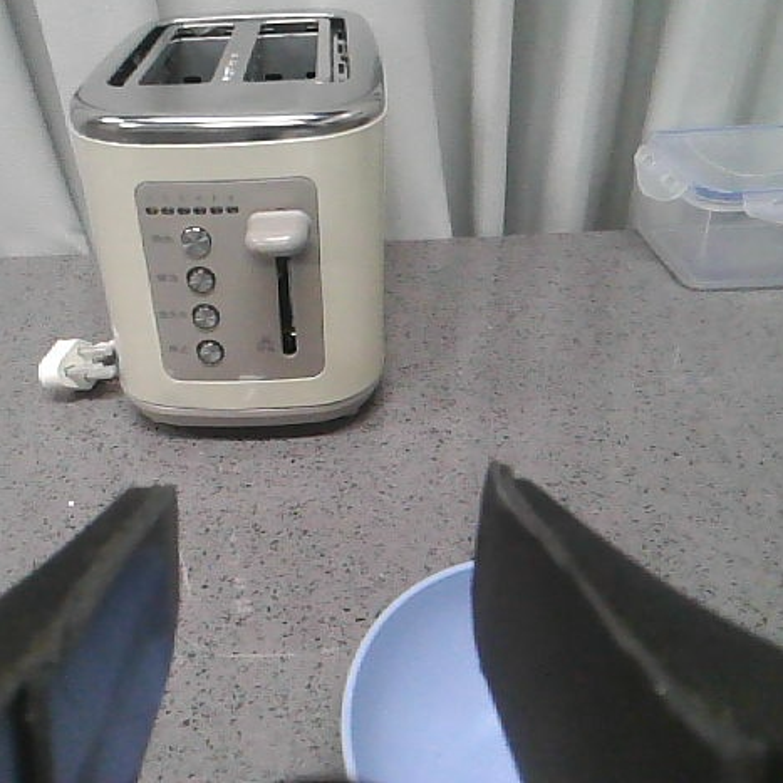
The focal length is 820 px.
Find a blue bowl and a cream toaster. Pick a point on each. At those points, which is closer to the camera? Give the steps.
Blue bowl: pixel (418, 711), depth ≈ 29.0 cm
Cream toaster: pixel (228, 133), depth ≈ 35.8 cm
Compare the depths: 29.0 < 35.8
Answer: blue bowl
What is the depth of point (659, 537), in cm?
38.4
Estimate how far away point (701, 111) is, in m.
0.631
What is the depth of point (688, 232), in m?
0.560
